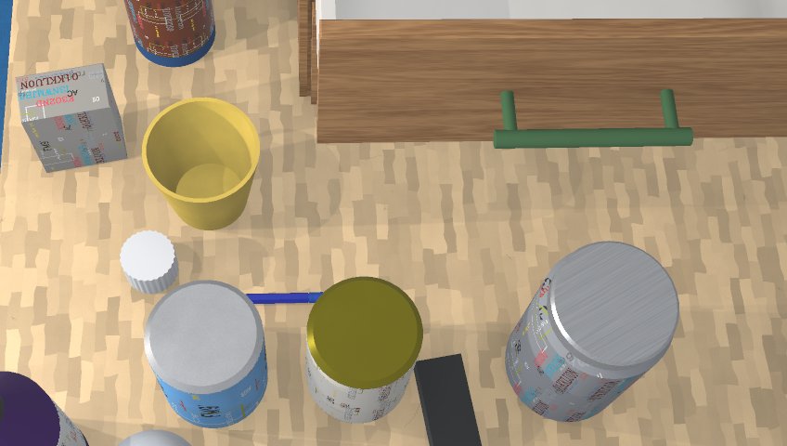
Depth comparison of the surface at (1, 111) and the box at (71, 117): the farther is the surface at (1, 111).
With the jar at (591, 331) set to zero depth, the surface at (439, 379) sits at 11.7 centimeters.
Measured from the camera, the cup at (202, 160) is 84.0 centimeters away.
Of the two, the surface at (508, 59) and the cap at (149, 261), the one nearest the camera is the surface at (508, 59).
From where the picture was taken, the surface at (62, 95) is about 76.7 centimeters away.
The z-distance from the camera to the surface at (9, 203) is 82.4 centimeters.
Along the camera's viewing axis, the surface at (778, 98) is 67.9 centimeters out.
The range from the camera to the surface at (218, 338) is 68.5 centimeters.
